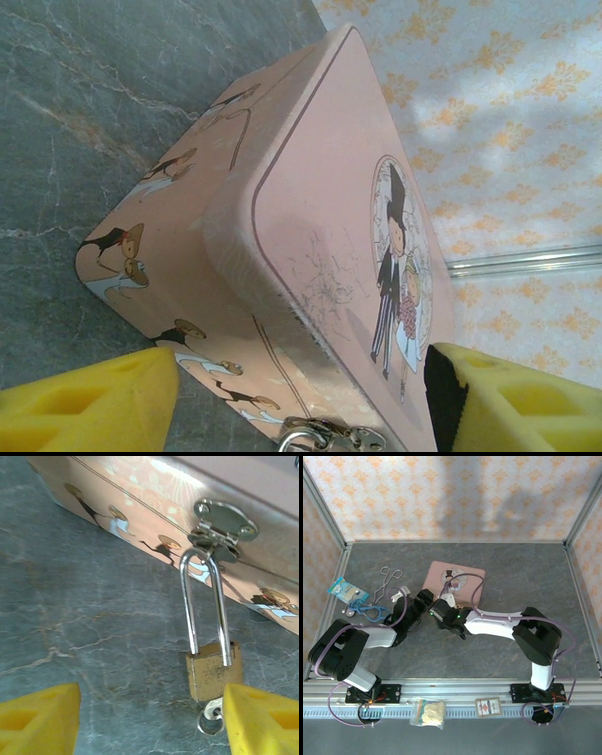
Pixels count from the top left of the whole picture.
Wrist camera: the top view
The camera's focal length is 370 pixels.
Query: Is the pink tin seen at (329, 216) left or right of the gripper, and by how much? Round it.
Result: 1cm right.
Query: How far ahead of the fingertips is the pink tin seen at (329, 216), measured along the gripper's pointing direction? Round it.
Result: The pink tin seen at (329, 216) is 6cm ahead.
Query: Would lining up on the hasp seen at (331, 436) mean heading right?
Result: Yes
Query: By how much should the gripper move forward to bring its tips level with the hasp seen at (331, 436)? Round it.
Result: 4cm in the pointing direction.
